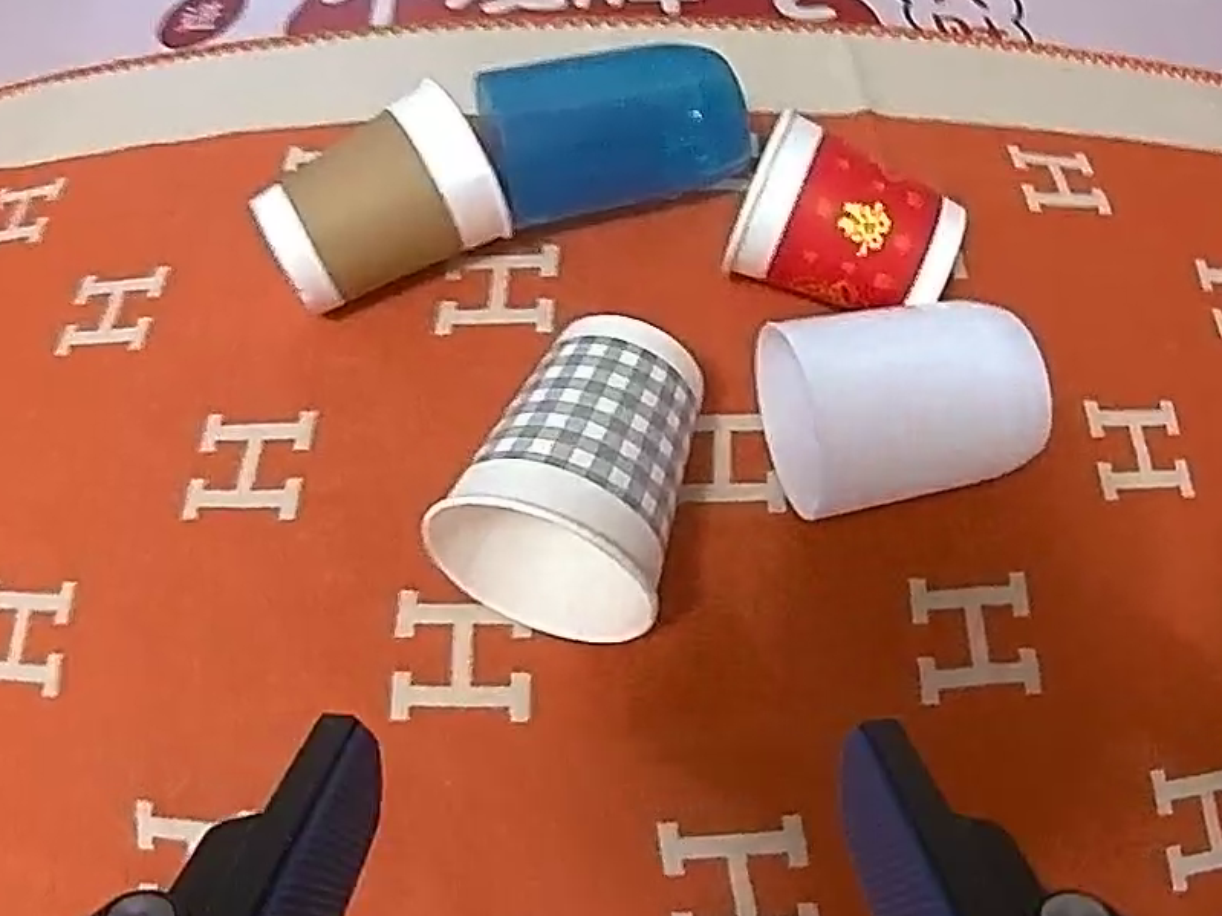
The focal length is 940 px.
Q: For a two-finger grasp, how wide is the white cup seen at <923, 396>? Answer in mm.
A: 65mm
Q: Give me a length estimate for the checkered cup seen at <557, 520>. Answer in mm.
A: 106mm
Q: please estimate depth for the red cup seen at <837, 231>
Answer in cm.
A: 33.3cm
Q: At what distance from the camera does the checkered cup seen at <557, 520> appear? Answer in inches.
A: 10.3in
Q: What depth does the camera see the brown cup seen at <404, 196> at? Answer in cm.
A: 34.1cm
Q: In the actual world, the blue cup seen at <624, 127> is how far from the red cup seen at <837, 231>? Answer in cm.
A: 9.7cm
